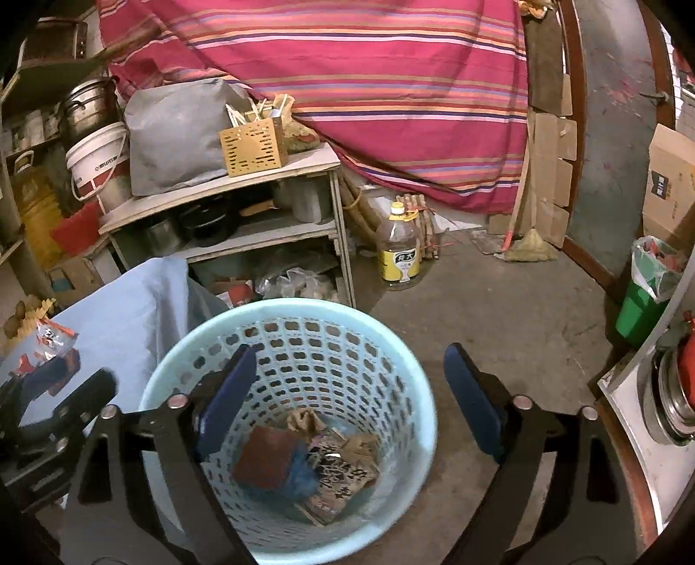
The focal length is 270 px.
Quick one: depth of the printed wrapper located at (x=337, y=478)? 27.3 centimeters
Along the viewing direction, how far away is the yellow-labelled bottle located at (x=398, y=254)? 95.2 centimeters
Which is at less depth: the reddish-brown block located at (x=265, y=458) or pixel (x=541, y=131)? the reddish-brown block located at (x=265, y=458)
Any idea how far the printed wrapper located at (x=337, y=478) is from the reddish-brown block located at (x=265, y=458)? 9.6 centimeters
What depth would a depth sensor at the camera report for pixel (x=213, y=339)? 25.6 centimeters
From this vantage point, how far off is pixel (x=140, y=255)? 72.9 centimeters
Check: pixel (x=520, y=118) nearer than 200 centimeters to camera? yes
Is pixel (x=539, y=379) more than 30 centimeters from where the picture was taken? yes
